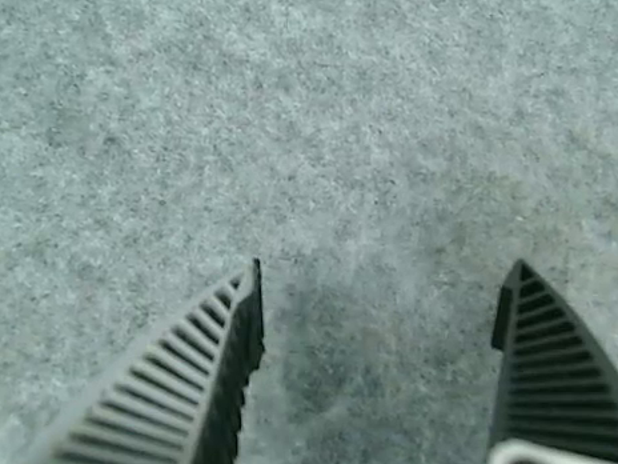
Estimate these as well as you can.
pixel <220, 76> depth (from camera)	0.19 meters
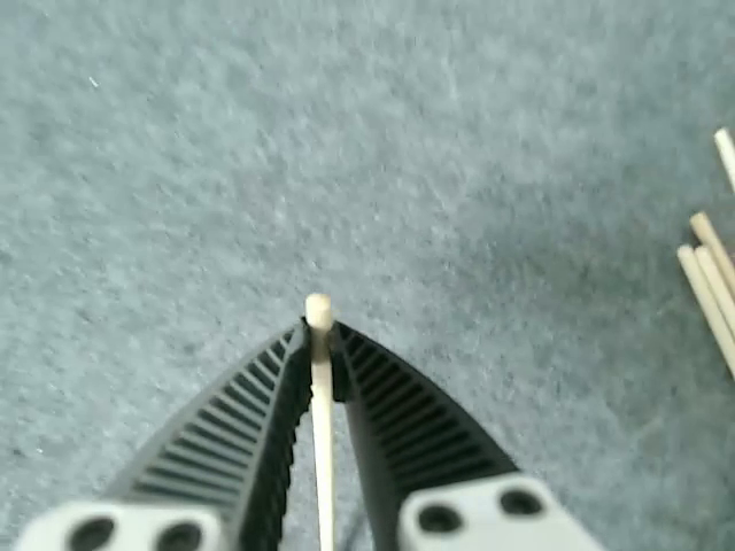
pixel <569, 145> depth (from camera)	0.22 meters
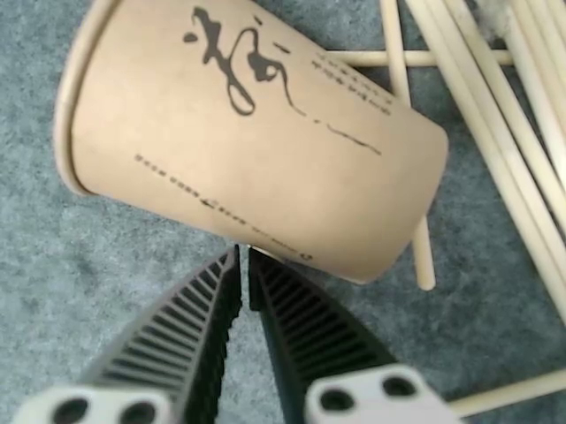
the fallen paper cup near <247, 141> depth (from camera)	0.09 meters
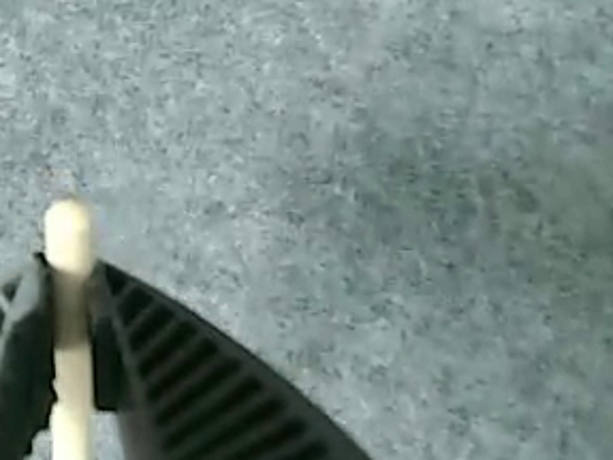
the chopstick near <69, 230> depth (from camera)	0.13 meters
